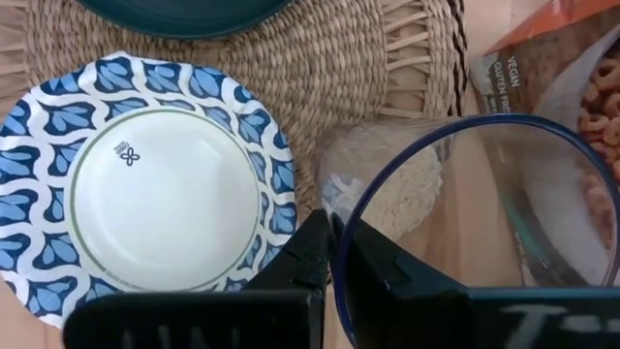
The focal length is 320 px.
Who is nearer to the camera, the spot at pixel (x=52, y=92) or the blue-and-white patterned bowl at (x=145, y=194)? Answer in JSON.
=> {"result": "spot at pixel (x=52, y=92)"}
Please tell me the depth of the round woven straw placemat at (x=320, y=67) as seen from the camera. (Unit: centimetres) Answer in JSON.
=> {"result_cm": 22.8}
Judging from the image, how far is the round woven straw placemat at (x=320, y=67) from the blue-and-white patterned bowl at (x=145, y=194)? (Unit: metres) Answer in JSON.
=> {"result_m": 0.154}
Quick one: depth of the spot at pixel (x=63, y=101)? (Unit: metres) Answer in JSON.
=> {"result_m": 0.177}
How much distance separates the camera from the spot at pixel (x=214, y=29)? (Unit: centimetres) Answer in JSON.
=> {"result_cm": 19.2}
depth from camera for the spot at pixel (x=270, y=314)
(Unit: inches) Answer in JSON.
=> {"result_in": 1.3}
